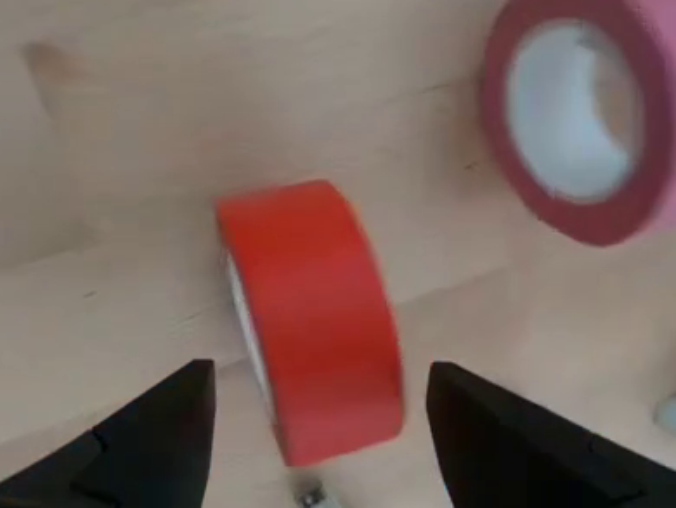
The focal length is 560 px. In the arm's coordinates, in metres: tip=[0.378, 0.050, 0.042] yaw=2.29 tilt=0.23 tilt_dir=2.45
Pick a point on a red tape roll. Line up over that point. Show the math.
Red tape roll: at (309, 292)
Spot straight below the gripper: (328, 388)
Error right in the image ≈ -0.005 m
Error up in the image ≈ 0.020 m
Image right, in the arm's axes = (cos(yaw), sin(yaw)) = (cos(2.29), sin(2.29)) = (-0.659, 0.752)
Image up, in the arm's axes = (-sin(yaw), cos(yaw)) = (-0.752, -0.659)
Move = error right * image right + error up * image up = -0.005 * (-0.659, 0.752) + 0.020 * (-0.752, -0.659) = (-0.012, -0.017) m
Goal = tip + move = (0.378, 0.050) + (-0.012, -0.017) = (0.366, 0.033) m
Distance to move = sqrt((-0.012)^2 + (-0.017)^2) = 0.021 m
Lined up to begin with (within 0.02 m)? 0.021 >= 0.02, so no
